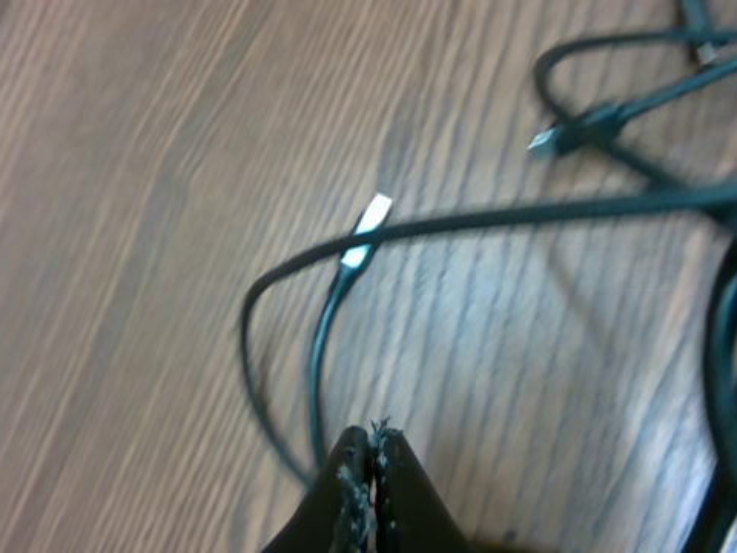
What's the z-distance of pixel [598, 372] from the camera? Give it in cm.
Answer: 16.7 centimeters
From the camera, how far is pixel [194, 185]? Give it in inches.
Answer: 9.0 inches
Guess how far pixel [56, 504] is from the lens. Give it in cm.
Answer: 21.6 centimeters
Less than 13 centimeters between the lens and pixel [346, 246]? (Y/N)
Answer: N
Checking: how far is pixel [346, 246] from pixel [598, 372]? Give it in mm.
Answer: 103 millimeters
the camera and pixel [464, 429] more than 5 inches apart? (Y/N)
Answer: Y
